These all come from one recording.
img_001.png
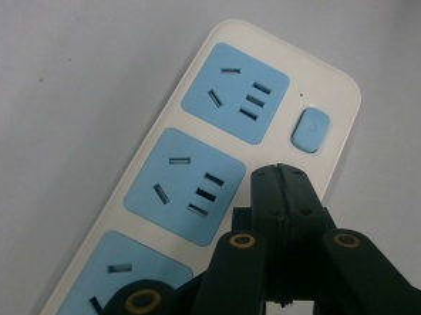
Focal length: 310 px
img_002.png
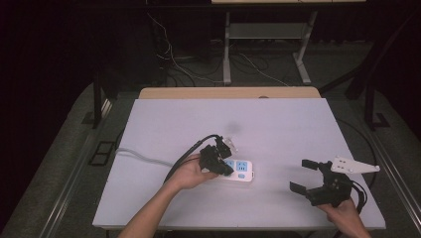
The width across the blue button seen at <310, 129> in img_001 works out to 0.5 in.
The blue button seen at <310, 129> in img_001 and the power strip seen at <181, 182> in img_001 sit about 2.1 in from each other.
